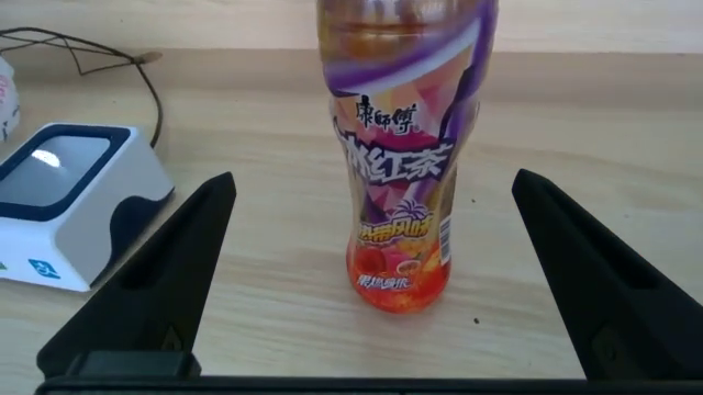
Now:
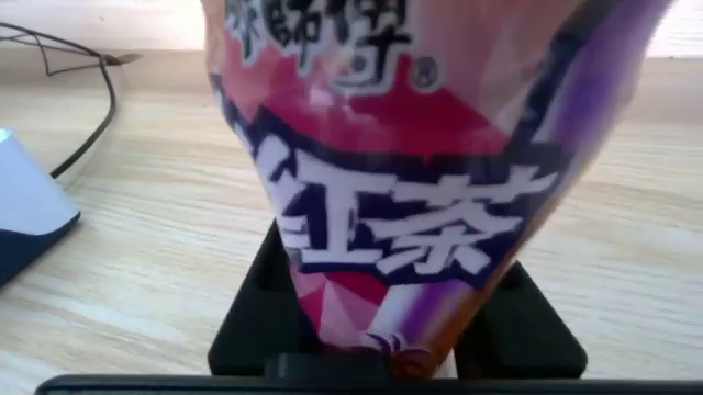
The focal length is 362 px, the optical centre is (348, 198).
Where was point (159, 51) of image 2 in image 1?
[178, 50]
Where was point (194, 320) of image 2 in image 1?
[283, 250]
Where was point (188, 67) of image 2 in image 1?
[211, 66]
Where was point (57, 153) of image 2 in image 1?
hidden
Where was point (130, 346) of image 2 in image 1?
[244, 267]
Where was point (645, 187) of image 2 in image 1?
[571, 152]
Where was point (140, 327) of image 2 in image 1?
[246, 256]
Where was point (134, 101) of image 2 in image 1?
[174, 98]
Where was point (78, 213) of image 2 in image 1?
[173, 186]
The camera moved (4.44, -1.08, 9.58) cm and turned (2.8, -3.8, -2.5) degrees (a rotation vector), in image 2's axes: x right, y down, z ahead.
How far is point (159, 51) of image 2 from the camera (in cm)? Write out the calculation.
Same point in image 1: (178, 50)
Lens distortion: small
Corrected for the turn = (178, 50) rotated by (-2.8, 3.8, 2.5) degrees = (215, 68)
Shift in x = 215 - 159 = 56 px
Pixels from centre = 215 - 348 = -133 px
Depth = (focal length * move right - pixels from centre * move ahead) / shift = (362 * 4.44 - (-133) * 9.58) / 56 = (1607.28 - (-1274.14)) / 56 = 2881.42 / 56 = 51.5 cm
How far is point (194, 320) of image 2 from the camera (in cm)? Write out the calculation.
Same point in image 1: (283, 250)
Lens distortion: small
Corrected for the turn = (283, 250) rotated by (-2.8, 3.8, 2.5) degrees = (305, 265)
Shift in x = 305 - 194 = 111 px
Pixels from centre = 305 - 348 = -43 px
Depth = (focal length * move right - pixels from centre * move ahead) / shift = (362 * 4.44 - (-43) * 9.58) / 111 = (1607.28 - (-411.94)) / 111 = 2019.22 / 111 = 18.2 cm
